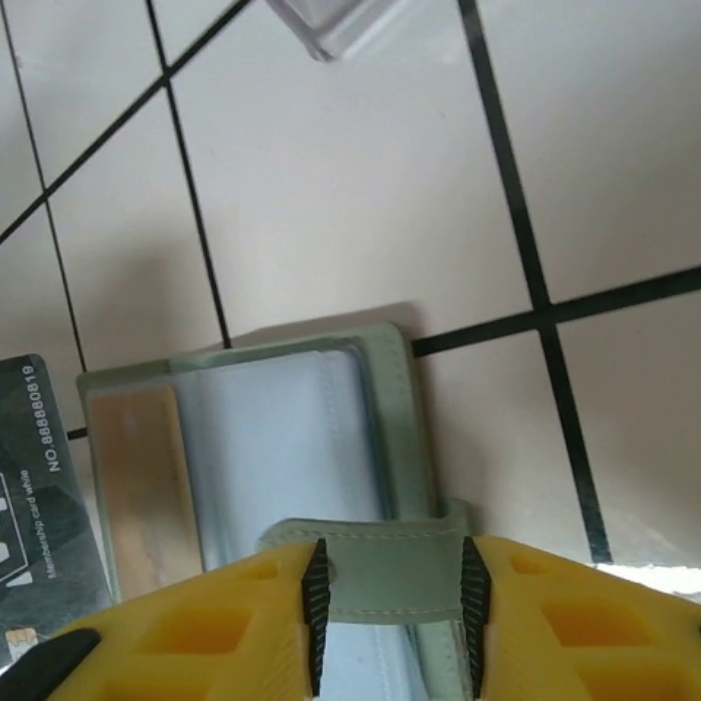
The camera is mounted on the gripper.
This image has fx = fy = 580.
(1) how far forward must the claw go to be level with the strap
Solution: Approx. 0.015 metres.
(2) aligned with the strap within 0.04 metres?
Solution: Yes.
